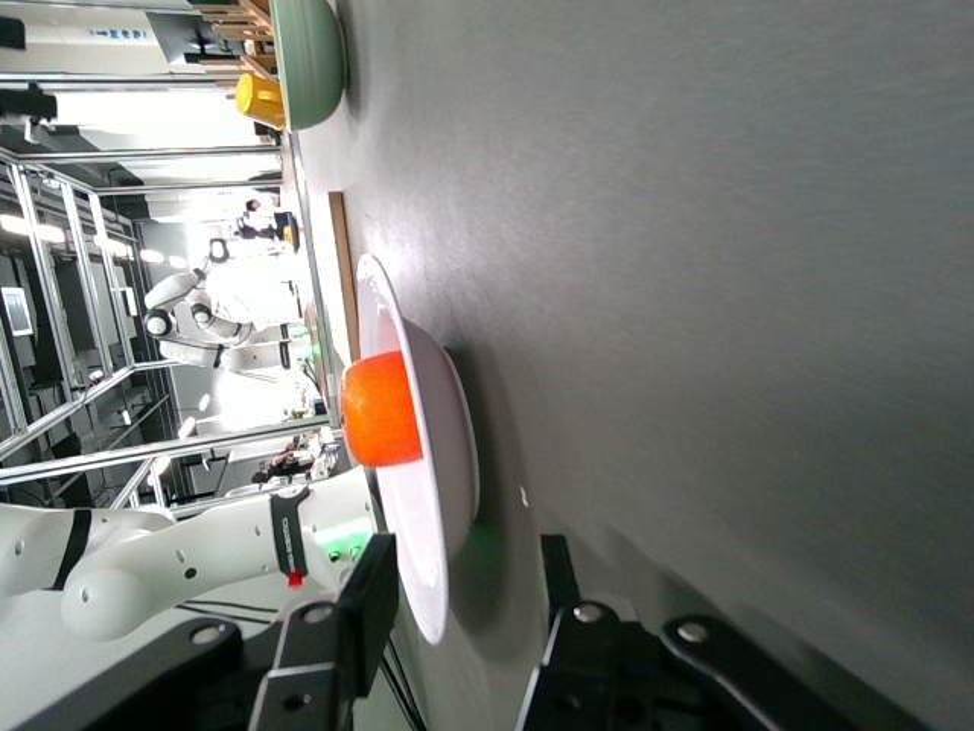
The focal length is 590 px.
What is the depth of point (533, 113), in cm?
18.3
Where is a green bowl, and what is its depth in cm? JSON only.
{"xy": [309, 38], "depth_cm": 49.6}
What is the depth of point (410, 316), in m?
0.420
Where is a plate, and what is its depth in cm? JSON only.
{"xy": [442, 526], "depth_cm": 24.4}
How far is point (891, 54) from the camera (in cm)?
7.8
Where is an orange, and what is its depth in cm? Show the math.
Location: (376, 399)
Edge pixels: (367, 358), (387, 465)
Size in the image = sqrt((387 - 367)**2 + (465 - 358)**2) = 109 px
Actual size ~ 6.2 cm
Depth = focal length * actual size / size in the image = 590 * 6.2 / 109 = 33.6 cm
